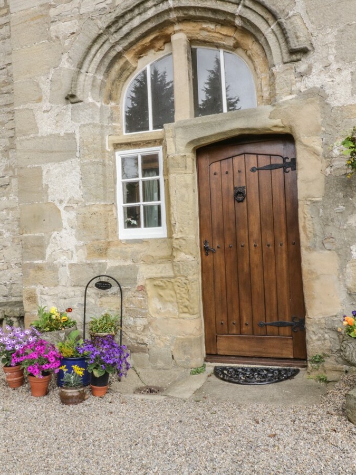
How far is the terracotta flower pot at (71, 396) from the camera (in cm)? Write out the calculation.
Endpoints: (59, 395), (86, 395)
Physical size ≈ 22.7 cm
Size in pixels = 86 - 59 = 27 px
Focal length ≈ 420 px
Distance = focal length × physical size / size in pixels = 420 × 22.7 / 27 = 353.1 cm
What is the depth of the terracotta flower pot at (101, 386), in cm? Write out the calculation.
Endpoints: (101, 375), (101, 397)
Physical size ≈ 19.5 cm
Size in pixels = 397 - 375 = 22 px
Distance = focal length × physical size / size in pixels = 420 × 19.5 / 22 = 372.3 cm
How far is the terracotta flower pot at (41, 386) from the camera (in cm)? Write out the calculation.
Endpoints: (27, 377), (51, 377)
Physical size ≈ 21.5 cm
Size in pixels = 51 - 27 = 24 px
Distance = focal length × physical size / size in pixels = 420 × 21.5 / 24 = 376.2 cm
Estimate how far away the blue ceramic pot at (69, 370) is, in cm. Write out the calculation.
Endpoints: (56, 373), (90, 373)
Physical size ≈ 29.3 cm
Size in pixels = 90 - 56 = 34 px
Distance = focal length × physical size / size in pixels = 420 × 29.3 / 34 = 361.9 cm
